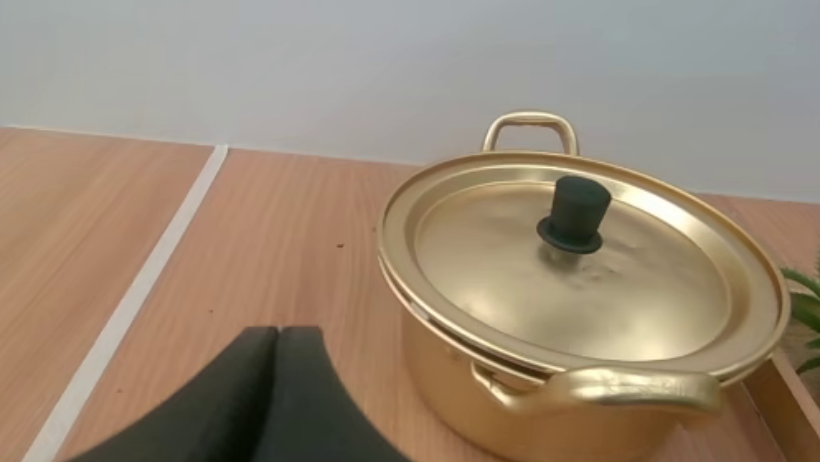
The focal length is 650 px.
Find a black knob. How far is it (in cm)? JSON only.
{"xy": [576, 212], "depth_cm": 26.8}
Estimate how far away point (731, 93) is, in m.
0.444
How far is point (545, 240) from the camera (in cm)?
27.9
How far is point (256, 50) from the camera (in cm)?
46.0
